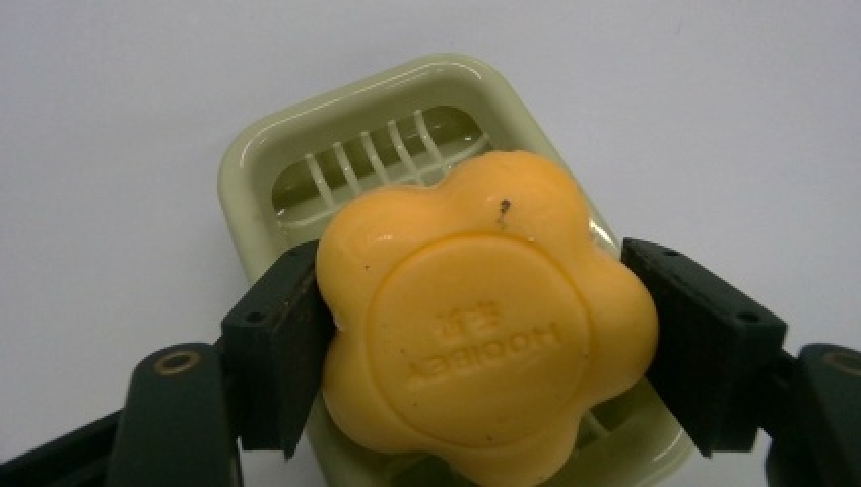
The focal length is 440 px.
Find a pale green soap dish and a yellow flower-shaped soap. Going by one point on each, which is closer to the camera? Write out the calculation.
Pale green soap dish: pixel (384, 132), depth ≈ 13.2 cm
Yellow flower-shaped soap: pixel (498, 321), depth ≈ 6.9 cm
Comparison: 6.9 < 13.2
Closer to the camera: yellow flower-shaped soap
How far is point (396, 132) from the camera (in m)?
0.133
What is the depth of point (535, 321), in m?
0.068
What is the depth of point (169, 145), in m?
0.151
